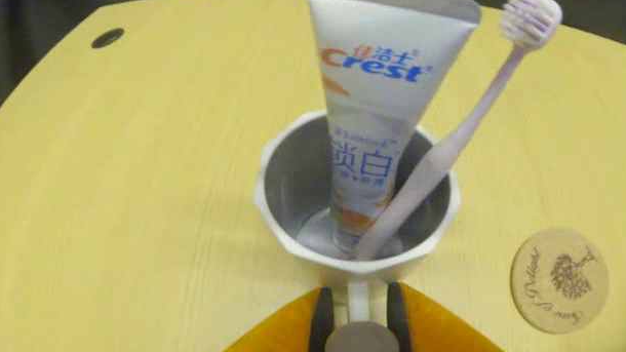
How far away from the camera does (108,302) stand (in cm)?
20.8

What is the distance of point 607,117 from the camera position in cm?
29.6

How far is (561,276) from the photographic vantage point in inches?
7.72

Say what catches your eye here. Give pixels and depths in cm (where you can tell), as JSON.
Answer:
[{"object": "pink toothbrush", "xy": [467, 126]}, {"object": "round cork coaster", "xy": [558, 282], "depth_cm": 19.3}, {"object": "toothpaste tube", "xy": [376, 86]}, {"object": "white cup", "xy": [298, 199]}, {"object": "yellow wooden desktop", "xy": [113, 189], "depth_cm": 26.7}]

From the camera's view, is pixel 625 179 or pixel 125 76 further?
pixel 125 76

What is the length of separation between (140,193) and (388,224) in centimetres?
22.5

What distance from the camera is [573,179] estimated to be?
25.1 cm

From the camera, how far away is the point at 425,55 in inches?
2.97

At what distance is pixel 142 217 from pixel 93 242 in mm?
58

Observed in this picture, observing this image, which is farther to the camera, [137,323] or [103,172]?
[103,172]

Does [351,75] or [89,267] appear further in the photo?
[89,267]

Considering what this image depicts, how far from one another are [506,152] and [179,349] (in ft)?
1.111

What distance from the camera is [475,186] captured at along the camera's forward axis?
0.256 m

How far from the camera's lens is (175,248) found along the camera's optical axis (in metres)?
0.235

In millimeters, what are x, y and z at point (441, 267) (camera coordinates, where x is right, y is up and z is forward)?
(92, -78, 220)

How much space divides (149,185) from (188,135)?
0.066 metres

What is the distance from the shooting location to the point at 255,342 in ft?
0.341

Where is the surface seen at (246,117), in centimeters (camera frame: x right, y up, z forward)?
(-6.5, 6.3, 31.0)
